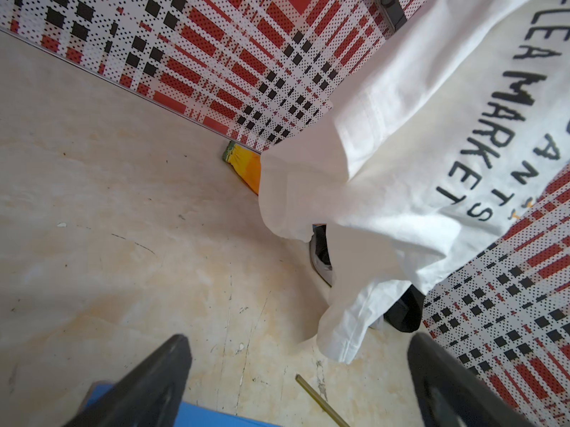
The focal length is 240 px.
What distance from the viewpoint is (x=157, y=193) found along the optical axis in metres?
0.358

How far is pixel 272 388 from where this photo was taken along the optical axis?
0.281 metres

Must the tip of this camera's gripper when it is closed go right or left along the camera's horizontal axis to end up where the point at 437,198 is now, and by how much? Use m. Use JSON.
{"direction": "right", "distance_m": 0.102}

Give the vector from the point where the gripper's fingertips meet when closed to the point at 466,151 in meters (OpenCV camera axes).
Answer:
(0.121, -0.091, 0.065)

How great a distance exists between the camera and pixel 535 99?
0.484 ft

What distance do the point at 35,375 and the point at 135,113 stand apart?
1.264 feet

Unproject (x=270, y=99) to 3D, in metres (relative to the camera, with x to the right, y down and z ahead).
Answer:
(-0.037, -0.285, 0.644)

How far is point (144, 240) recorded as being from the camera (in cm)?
29.9

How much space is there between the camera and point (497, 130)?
0.510 feet

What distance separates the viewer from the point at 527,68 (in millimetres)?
148

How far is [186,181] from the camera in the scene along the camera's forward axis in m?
0.414

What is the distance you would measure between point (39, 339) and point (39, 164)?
0.183 meters

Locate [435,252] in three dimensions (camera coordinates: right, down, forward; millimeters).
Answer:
(116, 28, 179)

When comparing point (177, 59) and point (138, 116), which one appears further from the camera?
point (177, 59)

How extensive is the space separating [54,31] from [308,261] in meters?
0.581

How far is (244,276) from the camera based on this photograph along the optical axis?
36.2 centimetres

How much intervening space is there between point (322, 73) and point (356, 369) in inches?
25.08

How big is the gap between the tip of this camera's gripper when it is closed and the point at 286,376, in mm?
250

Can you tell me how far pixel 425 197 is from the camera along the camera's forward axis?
6.41 inches

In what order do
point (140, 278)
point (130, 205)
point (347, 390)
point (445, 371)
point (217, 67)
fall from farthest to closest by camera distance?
point (217, 67), point (347, 390), point (130, 205), point (140, 278), point (445, 371)

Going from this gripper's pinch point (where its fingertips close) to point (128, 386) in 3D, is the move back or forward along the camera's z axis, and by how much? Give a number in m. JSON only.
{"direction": "back", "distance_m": 0.025}

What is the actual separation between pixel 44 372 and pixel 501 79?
0.375 m

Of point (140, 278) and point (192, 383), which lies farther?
point (140, 278)

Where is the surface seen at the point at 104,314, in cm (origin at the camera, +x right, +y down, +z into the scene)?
(-16.2, 8.5, 22.9)

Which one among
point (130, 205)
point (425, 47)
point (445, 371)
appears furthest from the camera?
point (130, 205)

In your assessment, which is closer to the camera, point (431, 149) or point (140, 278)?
point (431, 149)

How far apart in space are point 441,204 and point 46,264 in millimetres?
330
